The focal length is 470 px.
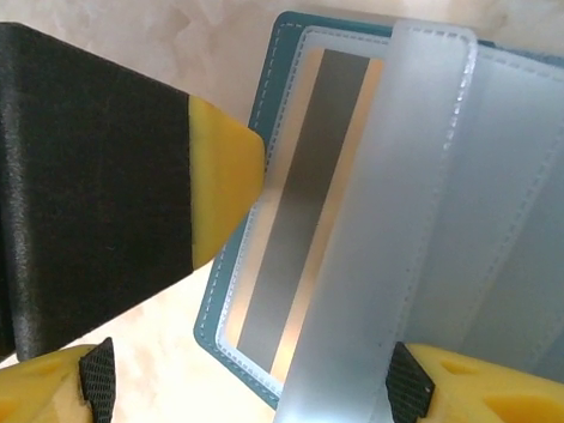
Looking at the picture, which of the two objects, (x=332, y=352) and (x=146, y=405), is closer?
(x=332, y=352)

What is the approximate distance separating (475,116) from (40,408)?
85 mm

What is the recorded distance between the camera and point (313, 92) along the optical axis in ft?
0.386

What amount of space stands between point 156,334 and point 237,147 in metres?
0.097

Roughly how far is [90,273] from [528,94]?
0.083 m

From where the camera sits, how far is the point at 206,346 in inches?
5.81

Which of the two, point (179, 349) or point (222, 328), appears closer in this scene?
point (222, 328)

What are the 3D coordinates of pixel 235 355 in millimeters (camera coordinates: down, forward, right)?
(43, 141, -14)

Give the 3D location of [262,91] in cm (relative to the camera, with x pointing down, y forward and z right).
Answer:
(-3.4, 13.1, -0.5)

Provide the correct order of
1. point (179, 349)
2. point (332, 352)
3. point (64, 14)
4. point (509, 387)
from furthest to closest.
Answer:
point (64, 14) > point (179, 349) > point (332, 352) > point (509, 387)

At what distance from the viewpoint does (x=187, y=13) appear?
16.0 centimetres

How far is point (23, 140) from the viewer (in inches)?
2.84

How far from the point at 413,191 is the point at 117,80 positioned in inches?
2.28

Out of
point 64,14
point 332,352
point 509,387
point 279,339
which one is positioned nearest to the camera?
point 509,387

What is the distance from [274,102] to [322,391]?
73 mm

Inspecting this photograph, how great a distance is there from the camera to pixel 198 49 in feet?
0.516

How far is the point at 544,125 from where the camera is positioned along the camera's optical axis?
0.084m

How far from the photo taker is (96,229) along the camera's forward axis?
0.081 metres

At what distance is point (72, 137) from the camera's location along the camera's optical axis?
0.077 meters

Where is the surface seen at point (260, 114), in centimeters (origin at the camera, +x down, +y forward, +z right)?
(-2.7, 13.1, -0.6)

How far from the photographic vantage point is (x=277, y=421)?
0.392ft

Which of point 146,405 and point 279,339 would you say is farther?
point 146,405
